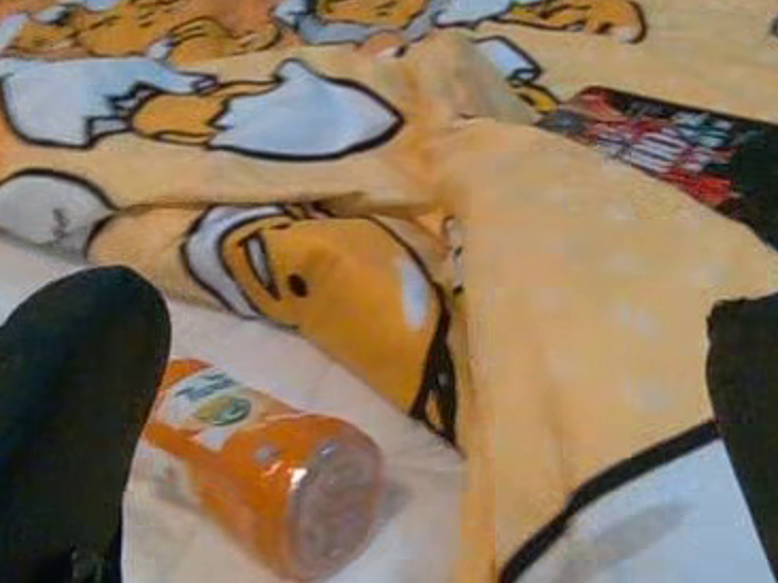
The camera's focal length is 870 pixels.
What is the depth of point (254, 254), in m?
0.416
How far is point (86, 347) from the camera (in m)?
0.081
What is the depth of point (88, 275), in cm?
9.6
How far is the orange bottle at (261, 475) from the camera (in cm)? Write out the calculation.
True size: about 4.8 cm
Edges: (234, 541), (290, 406)
Apparent size = sqrt((290 - 234)^2 + (541 - 406)^2) = 146 px
Distance = focal length * true size / apparent size = 870 * 4.8 / 146 = 28.6 cm
